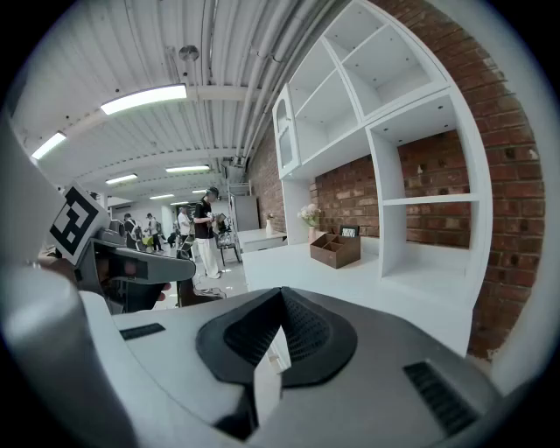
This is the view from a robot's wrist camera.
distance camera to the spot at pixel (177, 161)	116 in
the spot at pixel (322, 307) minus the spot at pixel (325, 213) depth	-37 in
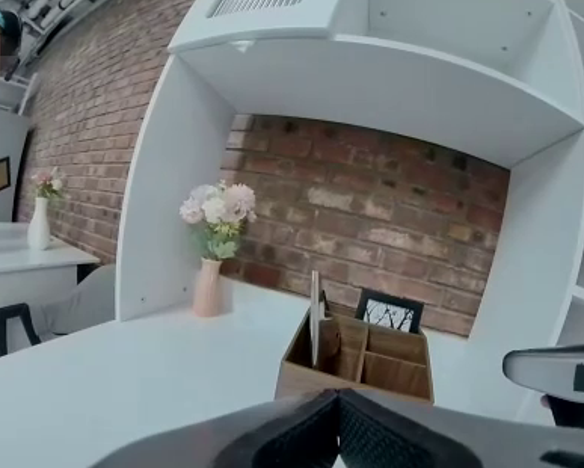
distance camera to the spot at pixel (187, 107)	18 in
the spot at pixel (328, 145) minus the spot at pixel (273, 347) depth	7 in
